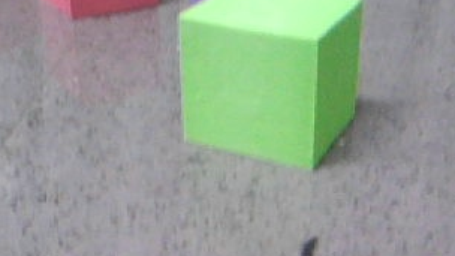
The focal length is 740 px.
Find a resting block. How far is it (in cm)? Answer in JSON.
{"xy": [268, 48], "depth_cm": 28.9}
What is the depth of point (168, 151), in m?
0.320
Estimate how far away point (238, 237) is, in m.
0.265
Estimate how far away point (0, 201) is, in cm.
28.3
